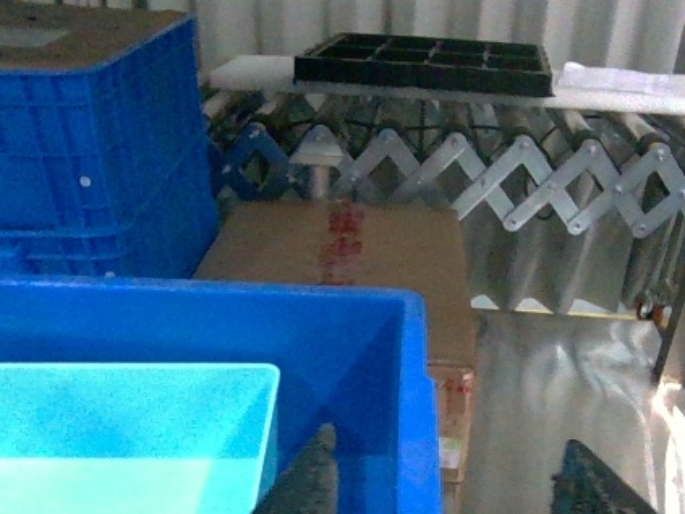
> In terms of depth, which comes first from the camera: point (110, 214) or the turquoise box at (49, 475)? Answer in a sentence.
It looks like the turquoise box at (49, 475) is nearer.
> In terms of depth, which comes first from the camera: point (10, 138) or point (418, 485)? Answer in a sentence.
It looks like point (418, 485) is nearer.
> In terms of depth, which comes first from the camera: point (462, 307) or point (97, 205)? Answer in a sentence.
It looks like point (97, 205) is nearer.
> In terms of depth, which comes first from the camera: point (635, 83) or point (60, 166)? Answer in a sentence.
It looks like point (60, 166) is nearer.
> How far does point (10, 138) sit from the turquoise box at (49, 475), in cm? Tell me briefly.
roughly 32.1 centimeters
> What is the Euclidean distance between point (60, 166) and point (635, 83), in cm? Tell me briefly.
Looks like 105.0 centimeters.
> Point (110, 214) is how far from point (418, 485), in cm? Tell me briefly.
Somewhere around 47.0 centimeters.
